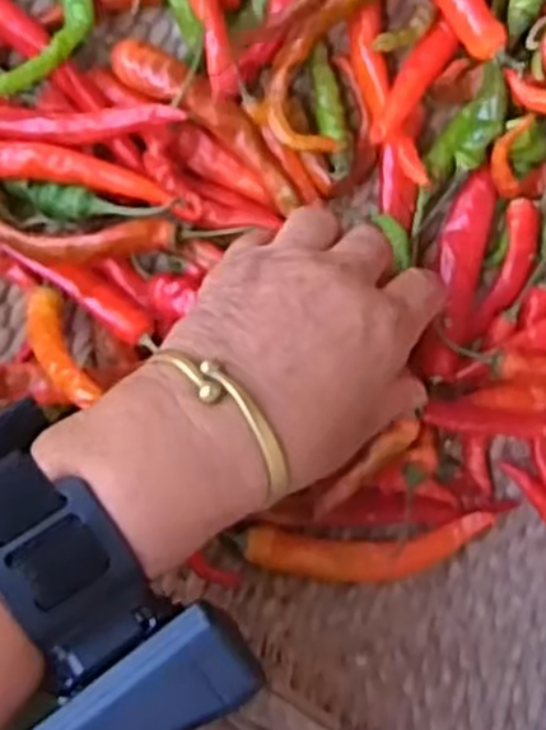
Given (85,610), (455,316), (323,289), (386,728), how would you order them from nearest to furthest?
(85,610)
(323,289)
(386,728)
(455,316)

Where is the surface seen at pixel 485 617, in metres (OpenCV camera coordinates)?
(0.092, 0.109, 0.402)

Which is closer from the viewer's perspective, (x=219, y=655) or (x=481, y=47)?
(x=219, y=655)

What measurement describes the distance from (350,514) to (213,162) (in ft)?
0.528

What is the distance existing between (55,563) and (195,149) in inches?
8.13

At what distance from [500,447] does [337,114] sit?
0.160 m

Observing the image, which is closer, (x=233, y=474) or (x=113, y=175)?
(x=233, y=474)

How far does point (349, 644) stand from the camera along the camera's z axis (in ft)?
1.269

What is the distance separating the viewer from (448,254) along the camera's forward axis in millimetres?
405

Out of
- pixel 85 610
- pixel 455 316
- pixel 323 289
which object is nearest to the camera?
pixel 85 610

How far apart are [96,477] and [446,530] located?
18.0 centimetres

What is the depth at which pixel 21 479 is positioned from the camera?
283mm

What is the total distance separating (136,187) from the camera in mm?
395

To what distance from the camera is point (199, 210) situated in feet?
1.299

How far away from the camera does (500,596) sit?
1.329ft

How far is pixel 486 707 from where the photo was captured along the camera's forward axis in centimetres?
38.6

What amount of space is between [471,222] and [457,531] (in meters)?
0.132

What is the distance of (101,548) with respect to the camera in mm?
273

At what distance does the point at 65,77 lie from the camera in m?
0.399

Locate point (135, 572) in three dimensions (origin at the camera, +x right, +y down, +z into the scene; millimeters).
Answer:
(-40, 61, 283)

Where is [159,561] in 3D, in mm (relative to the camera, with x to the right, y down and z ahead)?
(-32, 57, 278)

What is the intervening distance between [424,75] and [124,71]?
12.2 centimetres
